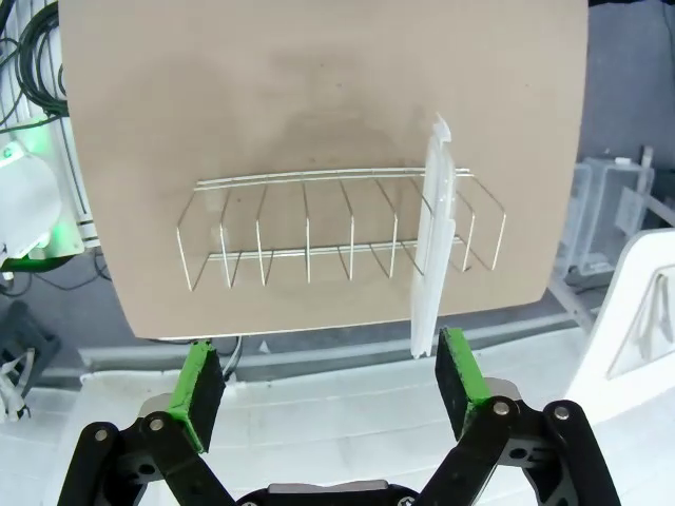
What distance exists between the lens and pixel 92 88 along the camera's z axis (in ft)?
1.036

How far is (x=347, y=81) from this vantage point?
35.1 centimetres

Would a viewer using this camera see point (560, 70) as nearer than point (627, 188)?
Yes

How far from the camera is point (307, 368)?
1.787m

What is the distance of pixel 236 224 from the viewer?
0.415 meters

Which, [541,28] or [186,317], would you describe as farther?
[186,317]

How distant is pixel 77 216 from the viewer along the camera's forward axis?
1.708ft

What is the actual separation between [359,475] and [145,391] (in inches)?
41.68

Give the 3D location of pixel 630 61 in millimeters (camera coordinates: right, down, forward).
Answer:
(1228, -846, 1135)

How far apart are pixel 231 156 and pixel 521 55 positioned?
33.3 cm

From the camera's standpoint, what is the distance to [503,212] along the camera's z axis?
44.0 centimetres

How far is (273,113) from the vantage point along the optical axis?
0.360 meters

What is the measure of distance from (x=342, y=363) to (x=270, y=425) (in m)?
0.461

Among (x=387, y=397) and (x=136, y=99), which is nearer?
(x=136, y=99)

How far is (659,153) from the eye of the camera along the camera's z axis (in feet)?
4.450

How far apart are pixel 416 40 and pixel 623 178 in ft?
5.290

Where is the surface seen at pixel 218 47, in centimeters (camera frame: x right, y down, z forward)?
(-12.0, -20.7, 32.1)
